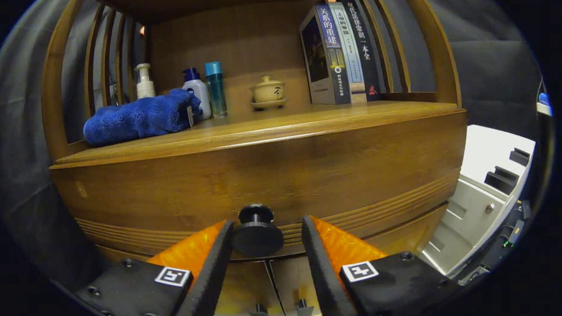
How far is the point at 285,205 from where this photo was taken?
0.169 metres

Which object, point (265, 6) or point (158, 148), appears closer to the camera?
point (158, 148)

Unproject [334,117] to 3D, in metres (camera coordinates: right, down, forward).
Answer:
(0.049, -0.041, 0.171)

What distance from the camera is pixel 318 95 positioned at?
1.427ft

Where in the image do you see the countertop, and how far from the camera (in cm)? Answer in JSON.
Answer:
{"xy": [296, 123], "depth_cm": 16.6}

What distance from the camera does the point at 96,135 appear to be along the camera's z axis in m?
0.193

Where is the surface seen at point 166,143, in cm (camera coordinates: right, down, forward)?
(-10.1, -1.3, 15.4)

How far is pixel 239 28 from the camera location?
1.387ft

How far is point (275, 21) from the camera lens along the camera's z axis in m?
0.428

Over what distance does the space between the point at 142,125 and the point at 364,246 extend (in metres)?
0.281

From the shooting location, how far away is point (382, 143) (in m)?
0.168

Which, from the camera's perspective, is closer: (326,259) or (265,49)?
(326,259)

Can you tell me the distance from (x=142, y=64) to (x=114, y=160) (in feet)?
1.197

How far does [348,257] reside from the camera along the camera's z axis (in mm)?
91

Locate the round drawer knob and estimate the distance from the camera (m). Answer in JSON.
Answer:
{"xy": [257, 231], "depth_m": 0.137}

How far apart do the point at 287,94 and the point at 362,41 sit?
0.259 meters

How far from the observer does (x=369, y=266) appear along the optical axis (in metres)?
0.072

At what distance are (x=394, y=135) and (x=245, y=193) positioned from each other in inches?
5.93
